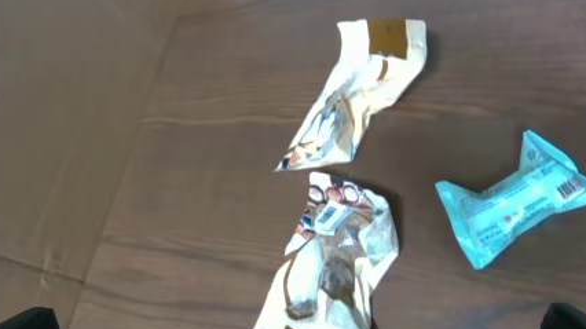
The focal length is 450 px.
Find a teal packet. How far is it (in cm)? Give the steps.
Position in the image: (545, 190)
Edge pixels: (453, 227), (573, 162)
Size in the image = sqrt((573 - 453)**2 + (227 - 162)**2) = 136 px
Real size ~ 11.3 cm
Distance = focal length * real size / size in the image = 450 * 11.3 / 136 = 37.4 cm
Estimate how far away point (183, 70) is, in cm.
71.7
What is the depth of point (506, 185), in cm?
40.2
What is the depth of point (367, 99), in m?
0.509
